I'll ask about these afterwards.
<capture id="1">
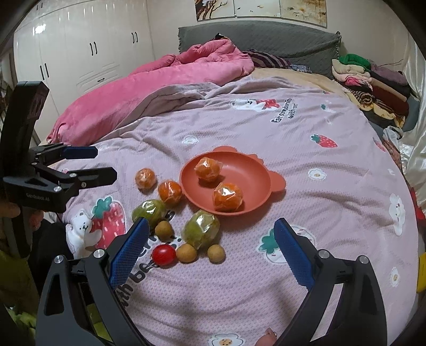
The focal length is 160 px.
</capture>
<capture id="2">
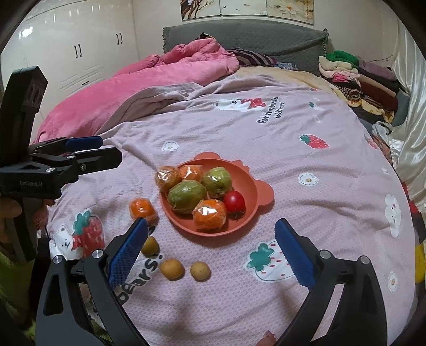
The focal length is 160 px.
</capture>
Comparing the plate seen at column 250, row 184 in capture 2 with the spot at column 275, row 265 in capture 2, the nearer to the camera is the spot at column 275, row 265 in capture 2.
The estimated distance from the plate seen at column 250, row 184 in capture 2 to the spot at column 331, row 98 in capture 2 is 767 mm.
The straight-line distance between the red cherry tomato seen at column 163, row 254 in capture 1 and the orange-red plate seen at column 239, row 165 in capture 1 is 194 mm.
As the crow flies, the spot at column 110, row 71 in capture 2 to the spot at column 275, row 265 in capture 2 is 2877 mm.
